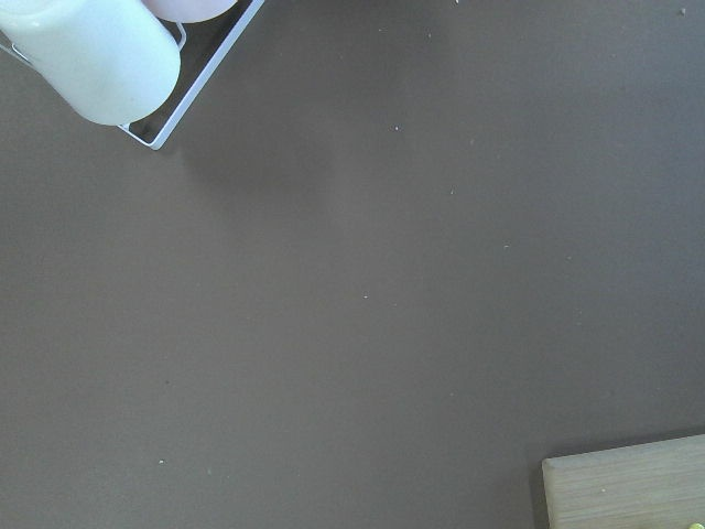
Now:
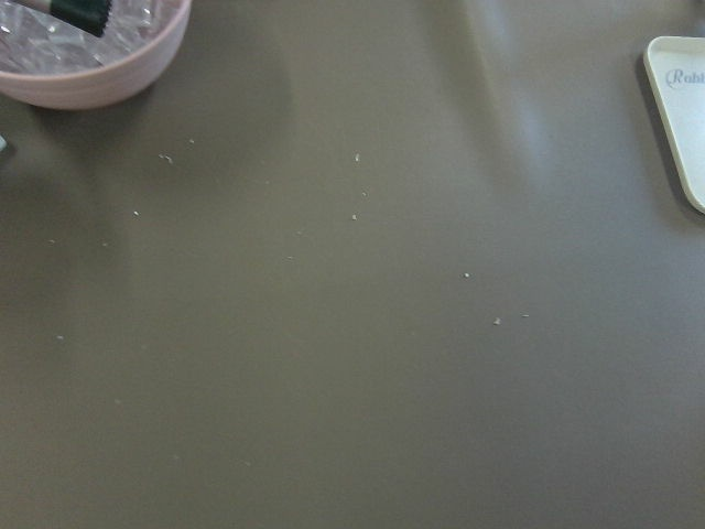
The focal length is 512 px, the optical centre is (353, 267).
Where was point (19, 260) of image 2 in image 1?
[353, 51]
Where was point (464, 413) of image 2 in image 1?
out of view
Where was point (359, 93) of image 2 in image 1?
out of view
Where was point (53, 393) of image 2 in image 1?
[394, 181]
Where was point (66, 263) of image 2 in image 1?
[396, 56]
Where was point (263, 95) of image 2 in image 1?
out of view
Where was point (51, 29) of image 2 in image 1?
out of view
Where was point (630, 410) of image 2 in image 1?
out of view
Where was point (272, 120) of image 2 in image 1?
out of view
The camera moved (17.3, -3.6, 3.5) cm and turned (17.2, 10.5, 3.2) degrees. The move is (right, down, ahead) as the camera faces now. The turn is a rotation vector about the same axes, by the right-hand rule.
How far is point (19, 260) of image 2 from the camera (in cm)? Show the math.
Match in image 1: (353, 51)
Lens distortion: small
Without the rotation = (353, 51) rotated by (-17.2, -10.5, -3.2) degrees = (254, 217)
Disparity in x = 254 - 19 = 235 px
Pixels from centre = 254 - 353 = -99 px
Depth = (focal length * move right - pixels from centre * move ahead) / disparity = (512 * 17.3 - (-99) * 3.5) / 235 = (8857.6 - (-346.5)) / 235 = 9204.1 / 235 = 39.2 cm
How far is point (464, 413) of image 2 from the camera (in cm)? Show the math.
Match in image 1: out of view, so can't triangulate
Depth ≈ 42.0 cm
